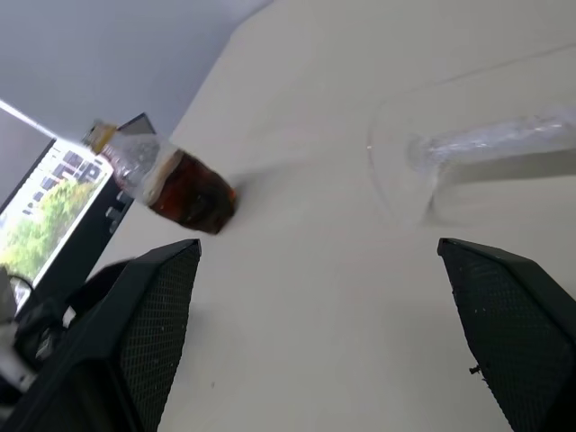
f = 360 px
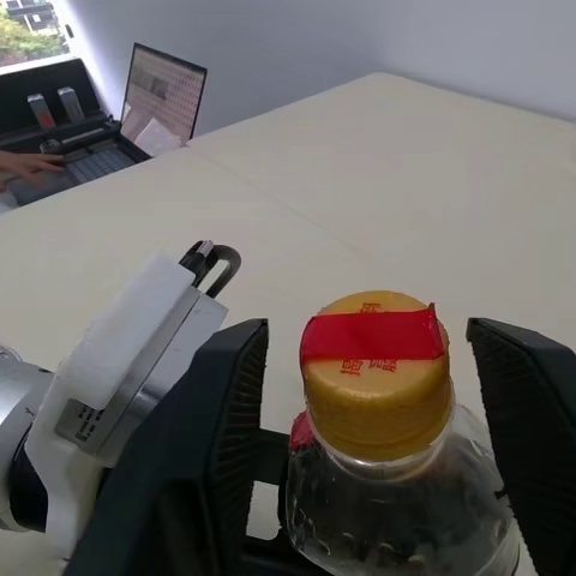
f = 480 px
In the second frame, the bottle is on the right.
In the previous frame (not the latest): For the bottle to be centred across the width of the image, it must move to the right.
